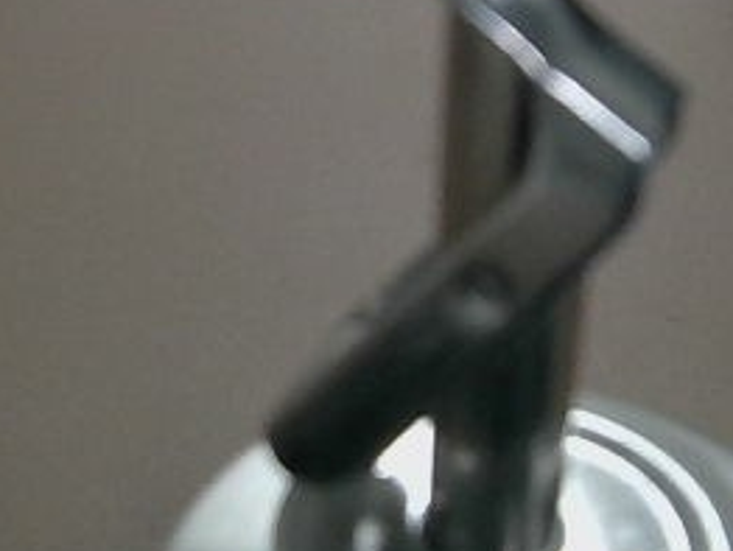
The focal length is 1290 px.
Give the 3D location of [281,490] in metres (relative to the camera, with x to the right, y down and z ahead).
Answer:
(-0.015, 0.036, 0.223)

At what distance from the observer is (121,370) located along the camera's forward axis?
33.4cm

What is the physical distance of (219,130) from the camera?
0.414 m

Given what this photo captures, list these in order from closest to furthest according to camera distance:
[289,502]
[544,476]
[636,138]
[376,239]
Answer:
[636,138]
[544,476]
[289,502]
[376,239]

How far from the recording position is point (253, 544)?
0.217 metres

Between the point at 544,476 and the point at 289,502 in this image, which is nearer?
the point at 544,476

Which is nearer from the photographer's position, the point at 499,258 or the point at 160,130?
the point at 499,258

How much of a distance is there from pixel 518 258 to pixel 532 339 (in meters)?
0.015

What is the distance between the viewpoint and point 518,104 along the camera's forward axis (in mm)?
160

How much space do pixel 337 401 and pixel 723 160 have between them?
0.964 ft

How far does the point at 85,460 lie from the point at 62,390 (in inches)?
0.92

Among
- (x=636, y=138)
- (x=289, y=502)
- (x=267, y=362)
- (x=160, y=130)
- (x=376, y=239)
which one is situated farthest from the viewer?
(x=160, y=130)

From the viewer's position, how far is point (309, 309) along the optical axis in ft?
1.176

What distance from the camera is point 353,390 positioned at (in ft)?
0.558

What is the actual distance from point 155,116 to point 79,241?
0.212 ft

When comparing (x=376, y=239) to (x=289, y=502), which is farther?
(x=376, y=239)

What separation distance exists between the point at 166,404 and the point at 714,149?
0.699 ft

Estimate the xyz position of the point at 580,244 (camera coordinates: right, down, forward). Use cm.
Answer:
(2.6, -0.4, 15.8)

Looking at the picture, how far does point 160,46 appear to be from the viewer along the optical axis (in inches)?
17.53

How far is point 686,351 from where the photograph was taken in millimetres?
363

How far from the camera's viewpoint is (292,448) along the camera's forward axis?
0.178 m

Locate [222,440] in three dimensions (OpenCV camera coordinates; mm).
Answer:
(-35, 40, 321)

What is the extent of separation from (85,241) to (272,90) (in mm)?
97
